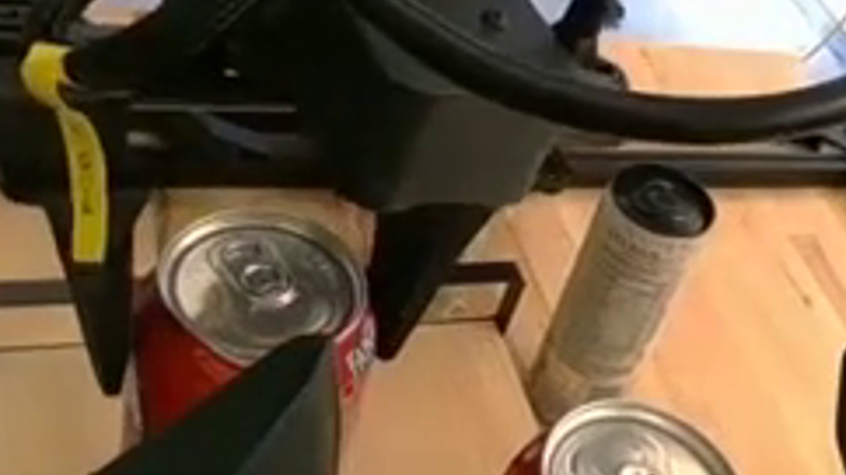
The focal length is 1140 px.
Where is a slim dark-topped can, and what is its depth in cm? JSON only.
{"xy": [631, 274], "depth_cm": 56.2}
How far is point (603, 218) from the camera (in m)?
0.563
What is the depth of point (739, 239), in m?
0.820
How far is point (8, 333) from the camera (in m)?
0.404
